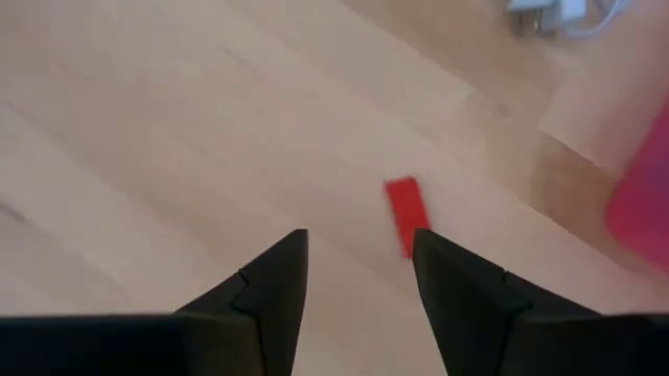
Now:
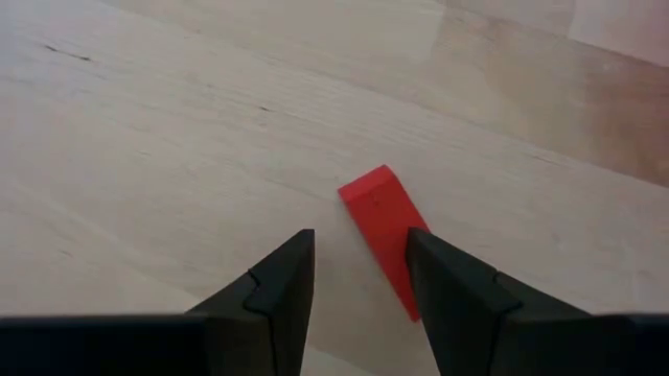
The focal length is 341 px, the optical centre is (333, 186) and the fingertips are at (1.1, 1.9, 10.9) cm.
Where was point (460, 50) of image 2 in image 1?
[476, 118]
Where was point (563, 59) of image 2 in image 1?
[532, 139]
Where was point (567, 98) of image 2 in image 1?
[525, 162]
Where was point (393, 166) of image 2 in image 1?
[420, 177]
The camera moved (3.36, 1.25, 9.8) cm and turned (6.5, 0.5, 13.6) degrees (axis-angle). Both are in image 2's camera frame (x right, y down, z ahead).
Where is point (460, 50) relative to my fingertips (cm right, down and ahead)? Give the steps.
Match in image 1: (476, 118)
Lens distortion: small
Corrected for the turn = (476, 118) rotated by (-6.5, -0.5, -13.6) degrees = (455, 127)
Shift in y = 127 − 50 = 77 px
Pixels from centre = 127 − 186 = -59 px
Depth = (focal length × move down − pixels from centre × move ahead) ÷ shift = (341 × 1.25 − (-59) × 9.8) ÷ 77 = (426.25 − (-578.2)) ÷ 77 = 1004.45 ÷ 77 = 13.0 cm
Right of the camera = (x − centre x) × depth ÷ focal length = (460 − 333) × 13.0 ÷ 341 = 4.8 cm
Down from the camera = (y − centre y) × depth ÷ focal length = (50 − 186) × 13.0 ÷ 341 = -5.2 cm
From the fingertips = (right, down, depth) − fingertips = (4.8, -5.2, 13.0) − (1.1, 1.9, 10.9) = (3.7, -7.1, 2.1) cm
Would the fingertips close on that exact spot? no
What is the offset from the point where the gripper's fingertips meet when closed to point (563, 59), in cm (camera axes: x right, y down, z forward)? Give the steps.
Match in image 1: (532, 139)
Lens distortion: small
Corrected for the turn = (532, 139) rotated by (-6.5, -0.5, -13.6) degrees = (513, 134)
Shift in y = 134 − 59 = 75 px
Pixels from centre = 134 − 186 = -52 px
Depth = (focal length × move down − pixels from centre × move ahead) ÷ shift = (341 × 1.25 − (-52) × 9.8) ÷ 75 = (426.25 − (-509.6)) ÷ 75 = 935.85 ÷ 75 = 12.5 cm
Right of the camera ≈ 8.6 cm
Down from the camera ≈ -4.7 cm
From the fingertips = (right, down, depth) − fingertips = (8.6, -4.7, 12.5) − (1.1, 1.9, 10.9) = (7.5, -6.6, 1.6) cm
Would the fingertips close on that exact spot? no
